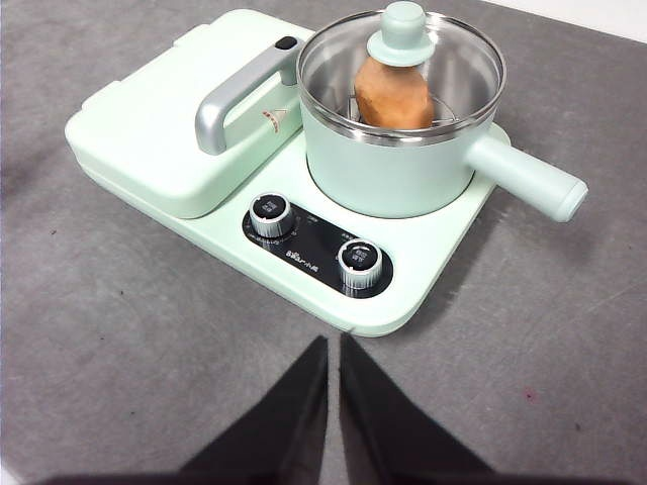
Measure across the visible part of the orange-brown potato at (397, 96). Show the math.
Physical size ≈ 6.1 cm
Opposite edges: (355, 87), (432, 105)
Apparent size = √((432 - 355)² + (105 - 87)²) = 79 px
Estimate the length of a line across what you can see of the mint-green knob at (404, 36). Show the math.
Physical size ≈ 4.2 cm
Opposite edges: (381, 23), (433, 52)
Apparent size = √((433 - 381)² + (52 - 23)²) = 60 px
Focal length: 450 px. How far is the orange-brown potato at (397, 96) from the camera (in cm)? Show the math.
Depth = focal length × physical size / apparent size = 450 × 6.1 / 79 = 34.7 cm
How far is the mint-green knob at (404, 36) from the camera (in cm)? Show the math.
Depth = focal length × physical size / apparent size = 450 × 4.2 / 60 = 31.5 cm
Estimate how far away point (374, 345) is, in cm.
37.1
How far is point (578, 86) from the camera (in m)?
0.557
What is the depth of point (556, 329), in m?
0.373
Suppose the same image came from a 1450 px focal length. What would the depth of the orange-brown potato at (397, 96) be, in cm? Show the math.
Depth = focal length × physical size / apparent size = 1450 × 6.1 / 79 = 112.0 cm
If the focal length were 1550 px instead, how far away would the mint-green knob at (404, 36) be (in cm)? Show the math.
Depth = focal length × physical size / apparent size = 1550 × 4.2 / 60 = 108.5 cm
